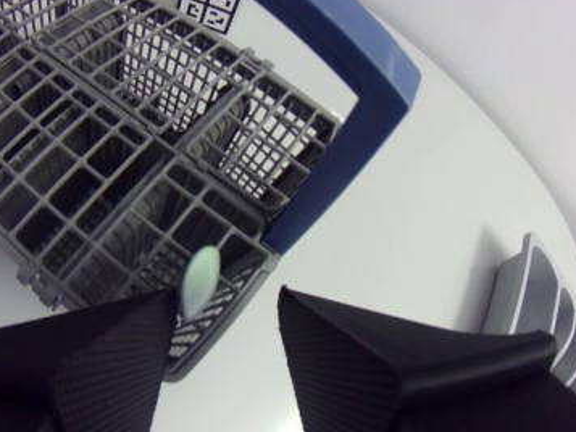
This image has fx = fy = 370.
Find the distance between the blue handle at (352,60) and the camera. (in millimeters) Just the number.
70

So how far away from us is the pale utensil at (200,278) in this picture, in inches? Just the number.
4.8

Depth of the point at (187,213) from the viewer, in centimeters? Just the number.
13.4

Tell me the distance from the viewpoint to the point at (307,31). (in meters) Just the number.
0.069

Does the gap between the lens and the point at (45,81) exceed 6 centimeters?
Yes.

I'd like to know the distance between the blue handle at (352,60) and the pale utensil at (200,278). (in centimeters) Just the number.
8.6

